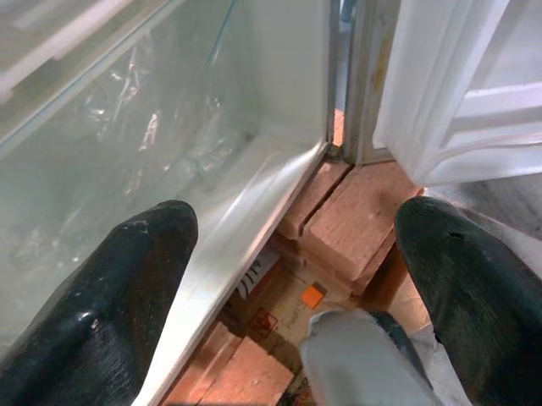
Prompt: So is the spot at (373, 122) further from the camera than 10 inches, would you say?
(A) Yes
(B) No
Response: A

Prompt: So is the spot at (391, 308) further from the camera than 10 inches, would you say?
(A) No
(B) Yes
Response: B

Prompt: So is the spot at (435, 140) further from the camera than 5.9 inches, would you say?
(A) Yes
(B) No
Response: A

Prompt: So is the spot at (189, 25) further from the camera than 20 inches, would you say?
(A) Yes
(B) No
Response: B

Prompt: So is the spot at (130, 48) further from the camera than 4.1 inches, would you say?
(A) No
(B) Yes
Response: B

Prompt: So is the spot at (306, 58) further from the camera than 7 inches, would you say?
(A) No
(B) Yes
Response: B

